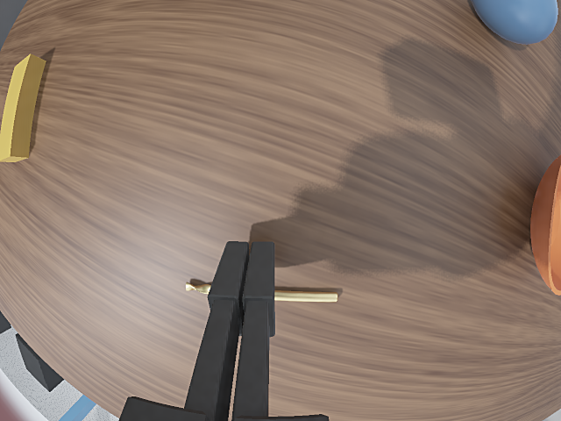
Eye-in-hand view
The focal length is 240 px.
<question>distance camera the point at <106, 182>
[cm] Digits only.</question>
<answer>10.7</answer>
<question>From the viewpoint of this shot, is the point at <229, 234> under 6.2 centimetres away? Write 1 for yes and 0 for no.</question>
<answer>0</answer>
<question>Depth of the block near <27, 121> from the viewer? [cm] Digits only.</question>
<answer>10.0</answer>
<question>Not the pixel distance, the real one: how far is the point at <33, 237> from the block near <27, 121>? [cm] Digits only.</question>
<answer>9.0</answer>
